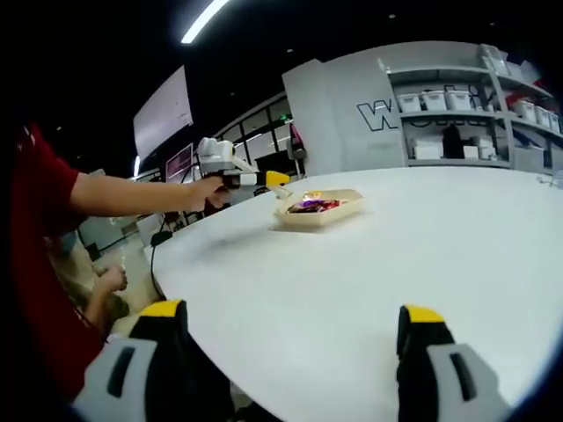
Can you see whether the spot at 218,272 or the spot at 354,88 is farther from the camera? Answer in a sentence.
=> The spot at 354,88 is farther.
I want to know how far the spot at 169,272 is from the camera. Report lengths in mm. Roughly is fine. Tell me briefly.
=> Approximately 302 mm.
If you stretched a string from the spot at 169,272 straight to the spot at 401,90, how long would it be (mm)? Roughly is fine. Tell me briefly.
=> Best guess: 2884 mm.
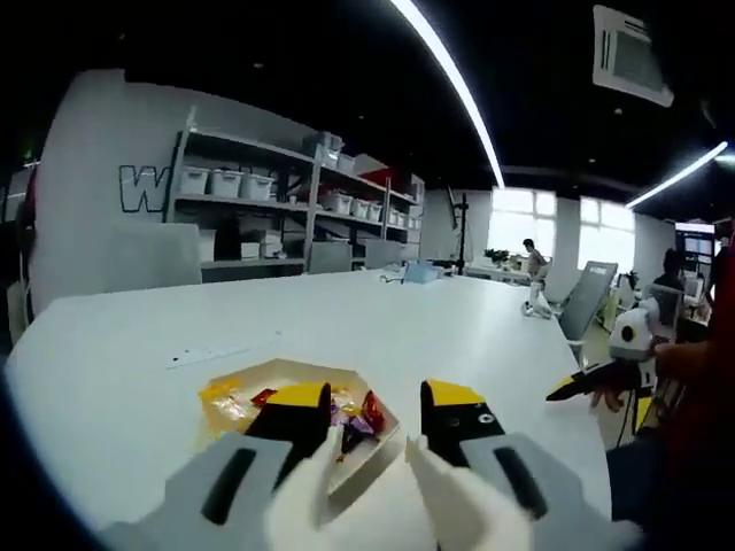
Can you see whether the spot at 255,237 or the spot at 431,255 is farther from the camera? Answer in a sentence.
=> The spot at 431,255 is farther.
I want to know how far the spot at 286,354 is from the camera. Report lengths in mm. Roughly is fine. Tell me briefly.
=> Approximately 395 mm.
If you stretched a string from the spot at 276,184 straight to the spot at 454,387, how long would it be (mm)? Roughly is fine. Tell me briefly.
=> Best guess: 3195 mm.
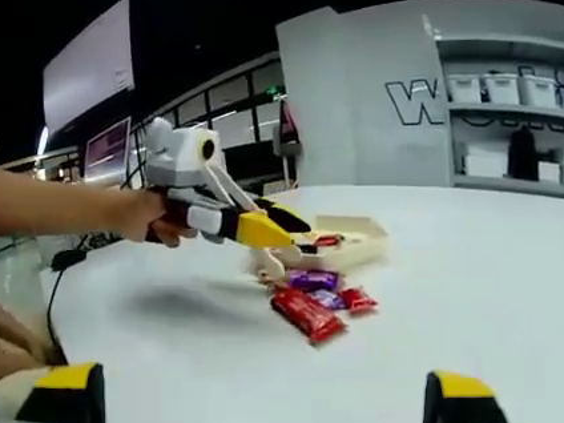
Can you see whether the spot at 483,220 or the spot at 326,276 is farther from the camera? Answer in a sentence.
=> The spot at 483,220 is farther.
I want to know how far the spot at 184,194 is from the camera. Report lengths in mm. Roughly is fine. Tell me briefly.
=> Approximately 264 mm.
If you stretched a string from the spot at 184,194 straight to the spot at 398,204, how long would it be (mm)? Roughly is fine. Tell me briefly.
=> Best guess: 645 mm.
